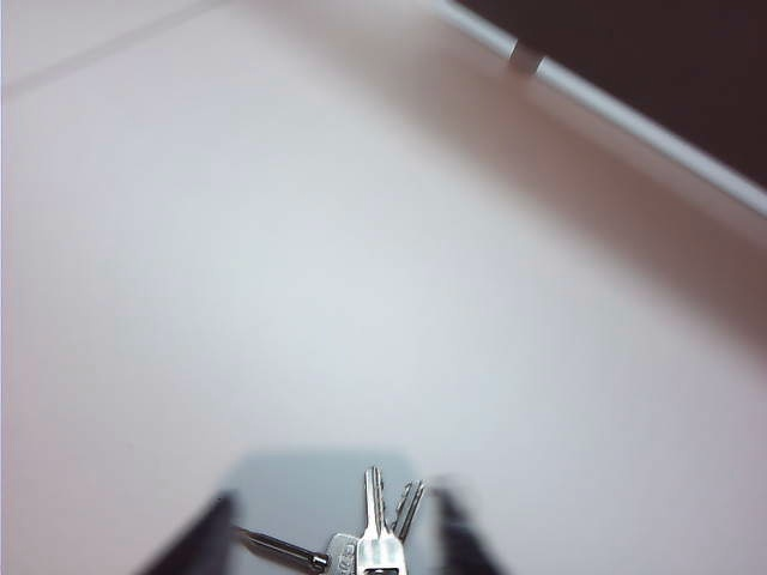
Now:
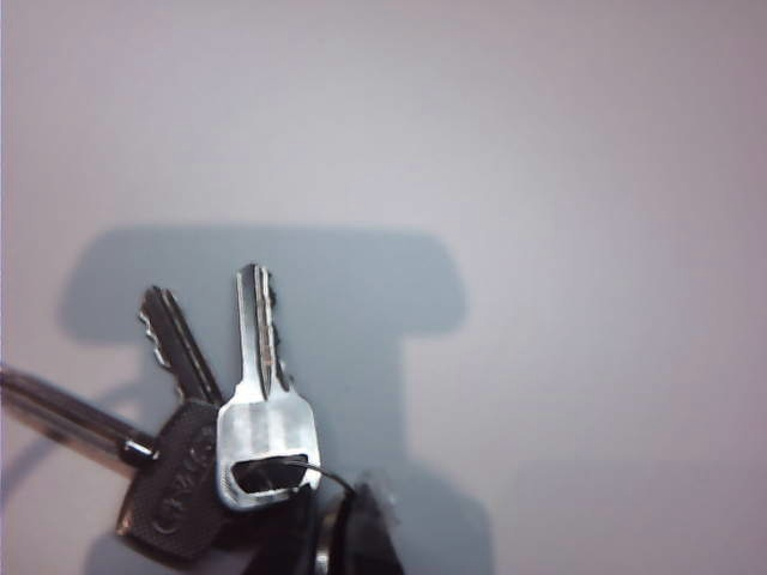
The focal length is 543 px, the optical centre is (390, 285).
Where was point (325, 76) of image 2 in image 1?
[386, 389]
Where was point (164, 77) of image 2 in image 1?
[313, 386]
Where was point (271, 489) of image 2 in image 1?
out of view
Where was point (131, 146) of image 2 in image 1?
[294, 419]
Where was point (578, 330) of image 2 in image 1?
[508, 539]
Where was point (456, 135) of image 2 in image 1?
[448, 423]
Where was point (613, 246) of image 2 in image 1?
[530, 492]
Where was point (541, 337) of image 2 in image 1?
[487, 541]
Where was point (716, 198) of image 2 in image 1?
[592, 470]
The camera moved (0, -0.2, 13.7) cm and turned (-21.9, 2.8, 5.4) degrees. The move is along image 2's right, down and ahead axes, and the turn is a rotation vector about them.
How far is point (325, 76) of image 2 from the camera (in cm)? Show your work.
In image 1: (386, 389)
Lens distortion: small
Without the rotation = (386, 389) rotated by (21.9, -2.8, -5.4) degrees = (359, 180)
Parallax in y = 180 − 76 = 104 px
Pixels from centre = 180 − 285 = -105 px
Depth = (focal length × move down − pixels from centre × move ahead) / parallax = (543 × (-0.2) − (-105) × 13.7) / 104 = (-108.6 − (-1438.5)) / 104 = 1329.9 / 104 = 12.8 cm
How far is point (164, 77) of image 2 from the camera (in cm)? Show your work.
In image 1: (313, 386)
Lens distortion: small
Without the rotation = (313, 386) rotated by (21.9, -2.8, -5.4) degrees = (285, 184)
Parallax in x = 285 − 164 = 121 px
Pixels from centre = 285 − 390 = -105 px
Depth = (focal length × move right − pixels from centre × move ahead) / parallax = (543 × 0 − (-105) × 13.7) / 121 = (0 − (-1438.5)) / 121 = 1438.5 / 121 = 11.9 cm
